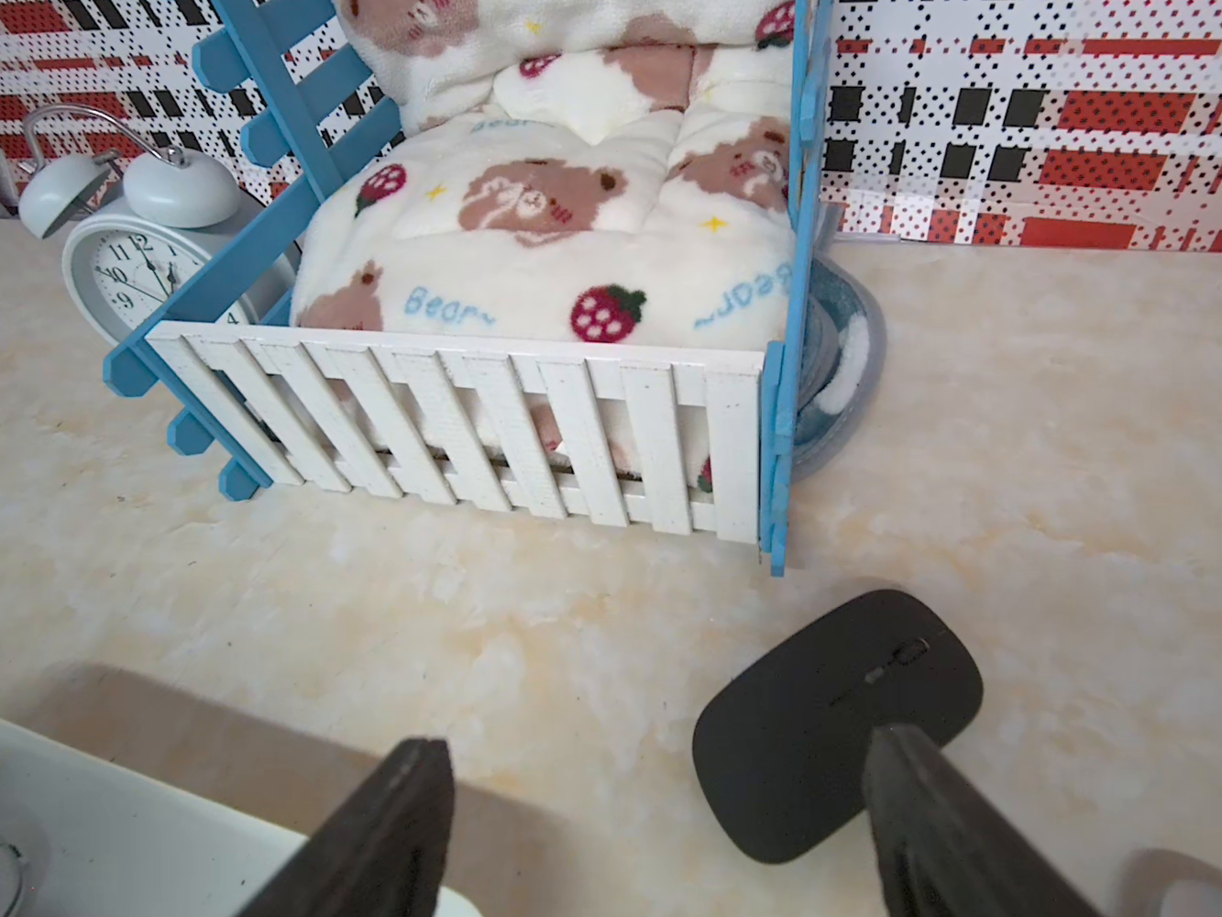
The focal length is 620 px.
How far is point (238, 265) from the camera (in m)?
0.32
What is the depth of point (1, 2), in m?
0.51
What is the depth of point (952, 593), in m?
0.27
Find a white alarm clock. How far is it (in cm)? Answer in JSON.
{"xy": [178, 207], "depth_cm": 31.3}
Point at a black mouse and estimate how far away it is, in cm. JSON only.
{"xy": [875, 666], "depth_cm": 23.7}
